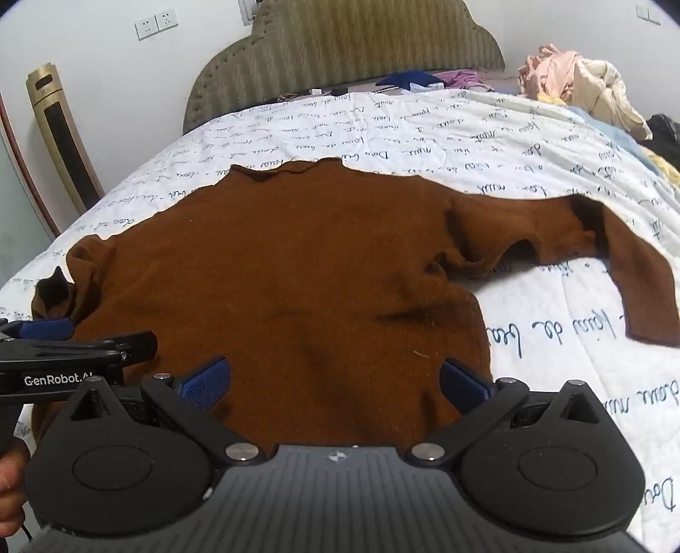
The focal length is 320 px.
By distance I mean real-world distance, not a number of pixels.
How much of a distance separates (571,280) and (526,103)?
58.2 centimetres

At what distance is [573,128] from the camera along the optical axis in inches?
16.27

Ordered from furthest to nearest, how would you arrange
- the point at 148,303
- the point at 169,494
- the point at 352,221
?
the point at 352,221
the point at 148,303
the point at 169,494

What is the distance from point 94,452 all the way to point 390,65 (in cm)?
181.3

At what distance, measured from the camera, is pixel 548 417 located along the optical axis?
62mm

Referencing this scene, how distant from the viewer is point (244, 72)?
1.088 metres

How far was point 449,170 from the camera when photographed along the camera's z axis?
0.375 metres

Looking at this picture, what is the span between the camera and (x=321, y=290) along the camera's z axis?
9.26 inches

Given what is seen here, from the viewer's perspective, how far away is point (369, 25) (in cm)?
118.2

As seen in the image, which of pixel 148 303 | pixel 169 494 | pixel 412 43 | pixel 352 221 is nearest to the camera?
pixel 169 494

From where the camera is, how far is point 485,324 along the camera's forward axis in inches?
7.86

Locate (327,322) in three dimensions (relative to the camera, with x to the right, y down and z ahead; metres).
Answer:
(-0.006, 0.025, 0.207)

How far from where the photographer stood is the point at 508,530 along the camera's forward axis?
1.33 inches

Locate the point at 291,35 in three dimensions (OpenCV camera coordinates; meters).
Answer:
(-0.195, -1.101, 1.073)

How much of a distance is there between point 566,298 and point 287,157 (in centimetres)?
43.7

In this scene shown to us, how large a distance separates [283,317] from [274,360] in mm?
35

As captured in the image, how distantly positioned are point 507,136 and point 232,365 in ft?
1.702

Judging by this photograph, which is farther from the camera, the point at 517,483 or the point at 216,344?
the point at 216,344

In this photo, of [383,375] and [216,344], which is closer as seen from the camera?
[383,375]

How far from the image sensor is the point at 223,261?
0.959 ft

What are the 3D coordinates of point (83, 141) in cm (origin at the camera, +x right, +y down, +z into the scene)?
(-105.0, -59.7, 90.1)

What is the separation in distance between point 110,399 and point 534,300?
0.832 ft

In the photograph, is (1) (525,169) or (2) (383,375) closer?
(2) (383,375)
